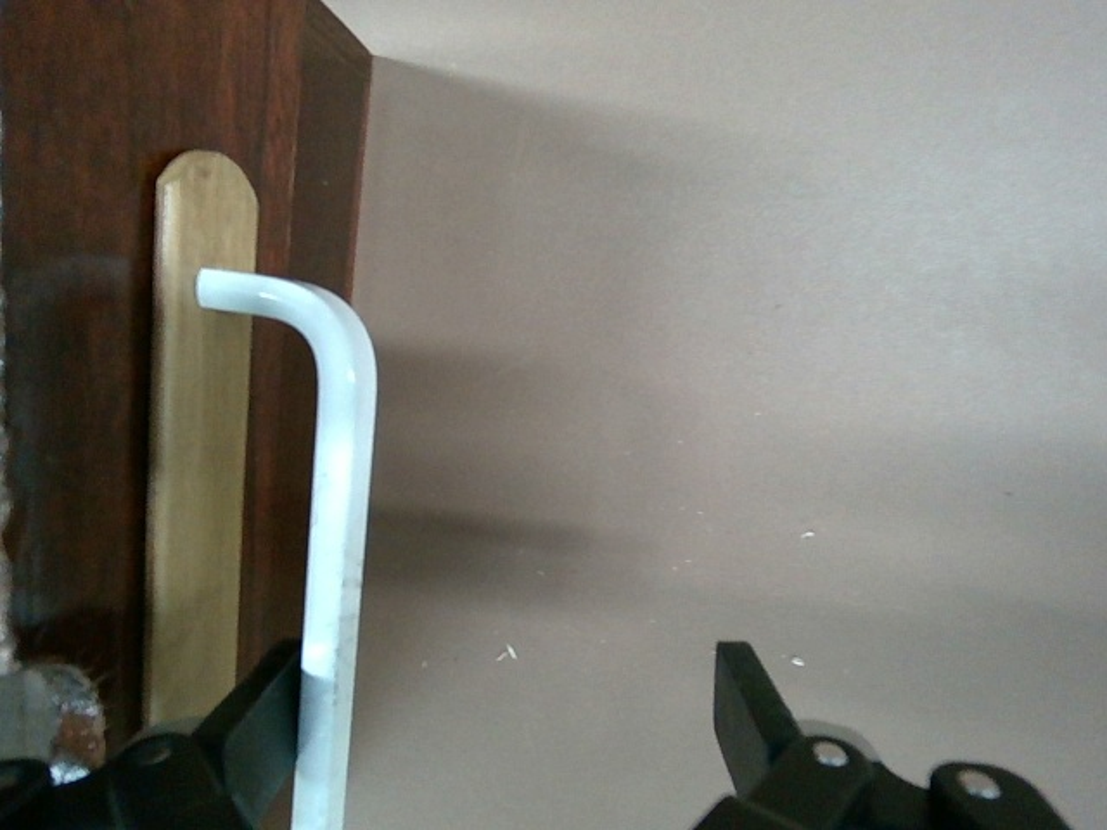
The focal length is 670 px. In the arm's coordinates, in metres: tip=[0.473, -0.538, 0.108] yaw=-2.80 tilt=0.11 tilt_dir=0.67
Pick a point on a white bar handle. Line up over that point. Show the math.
White bar handle: pixel (329, 324)
Going straight down, the gripper lands at: (564, 535)
Error right in the picture ≈ -0.027 m
Error up in the picture ≈ 0.085 m
Picture right, in the arm's axes = (cos(yaw), sin(yaw)) = (cos(-2.80), sin(-2.80)) = (-0.942, -0.335)
Picture up, in the arm's axes = (-sin(yaw), cos(yaw)) = (0.335, -0.942)
Move = error right * picture right + error up * picture up = -0.027 * (-0.942, -0.335) + 0.085 * (0.335, -0.942) = (0.054, -0.071) m
New position = tip + move = (0.473, -0.538) + (0.054, -0.071) = (0.527, -0.609) m
Length of the move = sqrt(0.054^2 + (-0.071)^2) = 0.089 m
Lined up before moving (within 0.02 m)? 0.089 >= 0.02, so no
